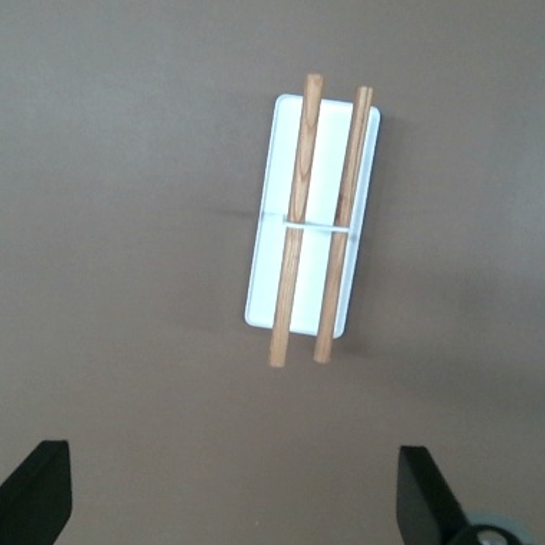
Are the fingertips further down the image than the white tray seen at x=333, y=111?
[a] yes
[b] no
a
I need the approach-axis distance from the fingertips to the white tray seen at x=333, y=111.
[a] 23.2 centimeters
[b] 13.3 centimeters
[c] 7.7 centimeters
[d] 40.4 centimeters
d
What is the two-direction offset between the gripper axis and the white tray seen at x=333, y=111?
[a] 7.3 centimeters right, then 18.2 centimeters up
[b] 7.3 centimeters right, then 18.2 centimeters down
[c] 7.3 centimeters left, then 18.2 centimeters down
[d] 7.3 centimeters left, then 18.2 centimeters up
a
